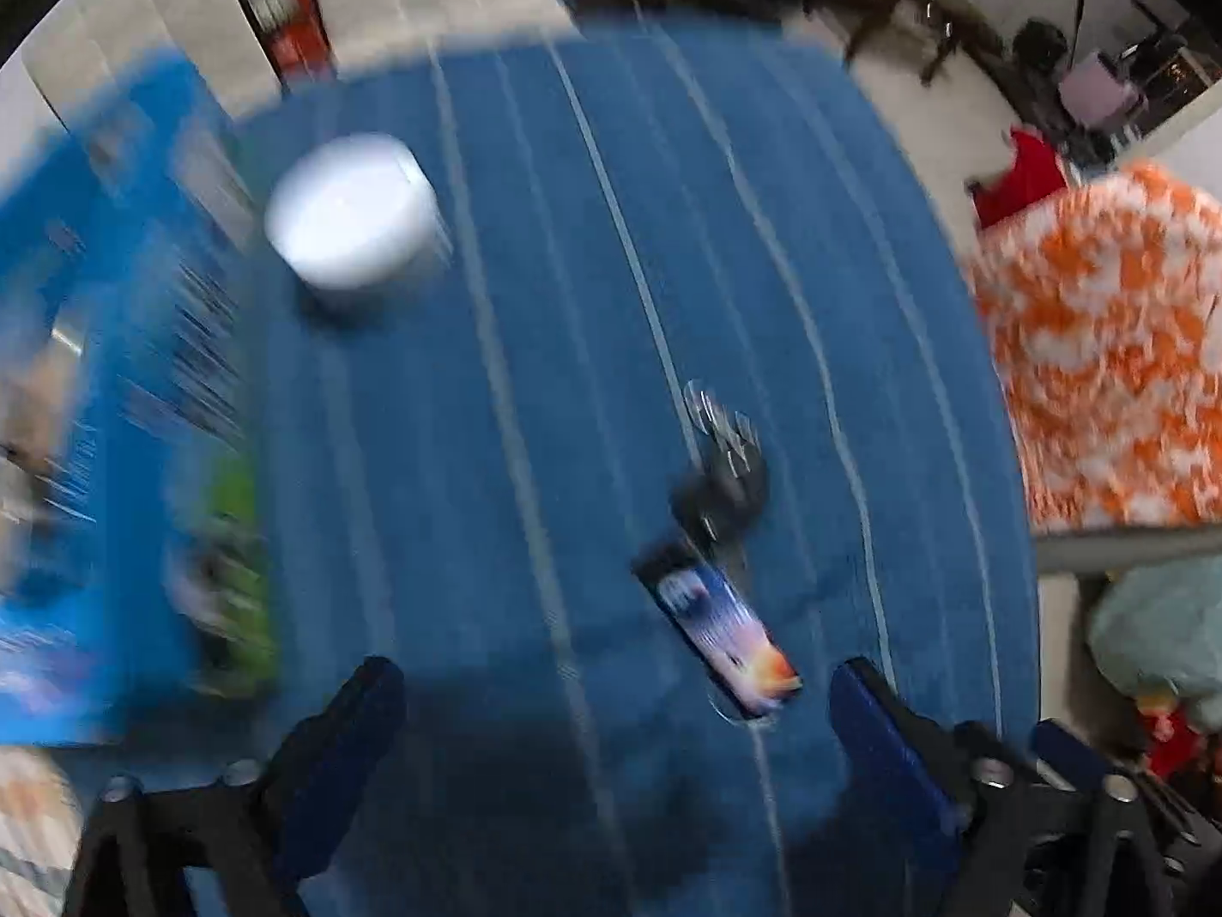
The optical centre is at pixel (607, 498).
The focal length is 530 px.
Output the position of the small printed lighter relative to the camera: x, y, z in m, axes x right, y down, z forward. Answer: [0.029, 0.032, 0.199]
